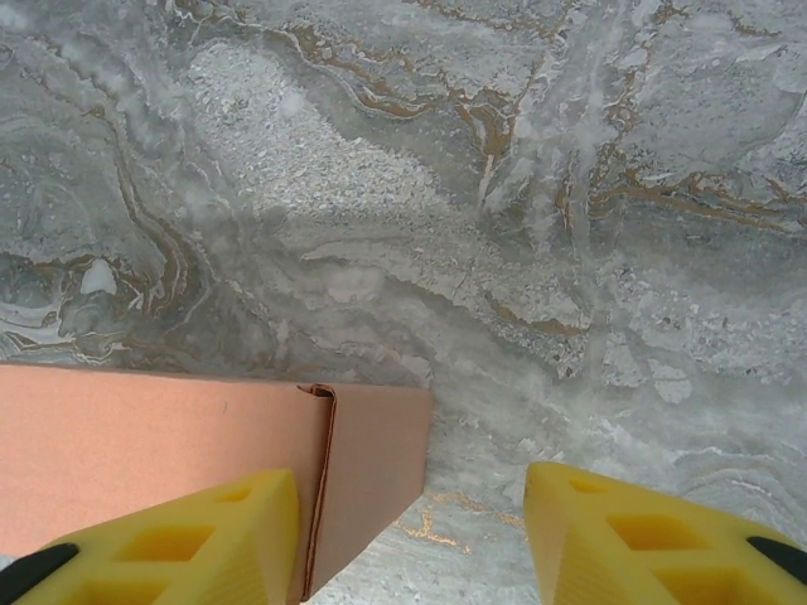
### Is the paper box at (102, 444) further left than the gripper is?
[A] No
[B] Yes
B

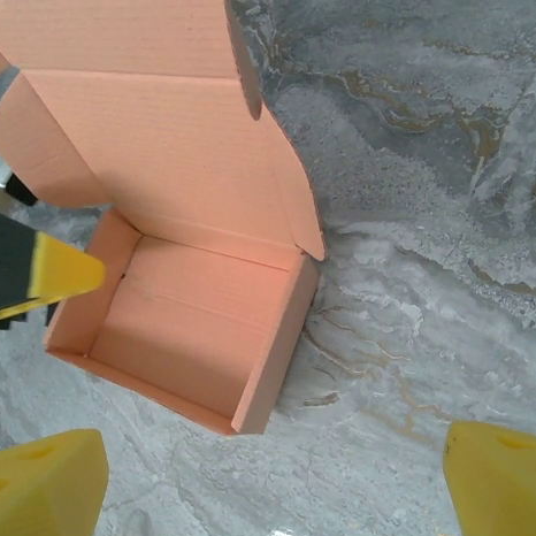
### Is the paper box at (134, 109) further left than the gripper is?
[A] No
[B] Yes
B

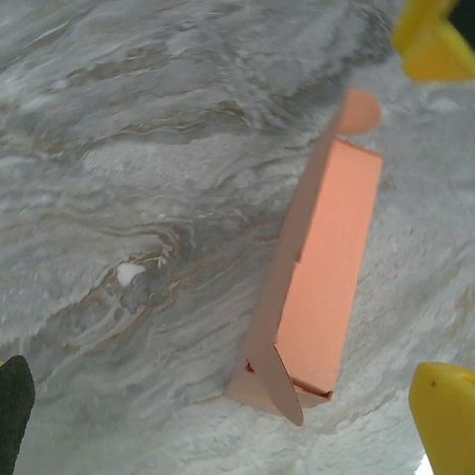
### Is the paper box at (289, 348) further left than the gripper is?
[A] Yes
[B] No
B

